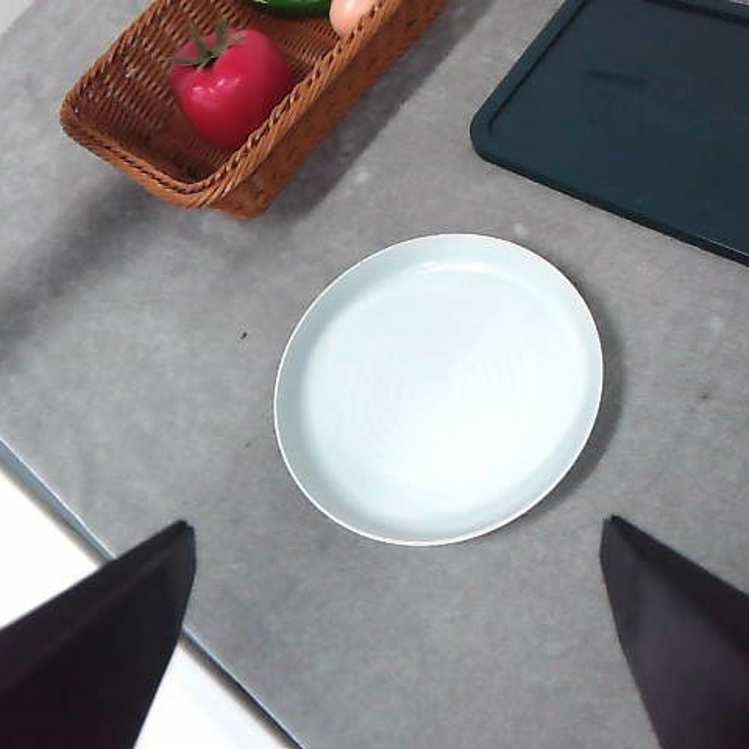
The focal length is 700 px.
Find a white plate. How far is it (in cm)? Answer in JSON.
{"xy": [442, 370], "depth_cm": 40.2}
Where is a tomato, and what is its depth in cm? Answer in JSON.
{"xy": [231, 77], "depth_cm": 47.9}
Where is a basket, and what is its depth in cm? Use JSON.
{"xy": [120, 110], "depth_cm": 54.4}
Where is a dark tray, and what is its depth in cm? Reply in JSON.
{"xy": [720, 124], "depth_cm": 41.3}
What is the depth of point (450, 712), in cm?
33.2
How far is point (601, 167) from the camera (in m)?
0.425
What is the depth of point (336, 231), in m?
0.474
